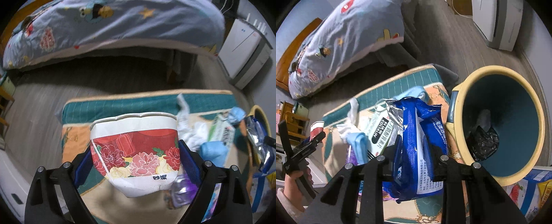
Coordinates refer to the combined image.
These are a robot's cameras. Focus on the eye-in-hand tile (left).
Operator: Compute the depth of the paper cup at (134,146) in camera coordinates.
Robot: 8.7 cm.
Operator: Along the viewing direction, how far away is the quilt at (103,25)?
Robot: 27.9 cm.
Operator: The green-white packet at (222,129) or the purple wrapper at (182,191), which one's closer?
Robot: The purple wrapper.
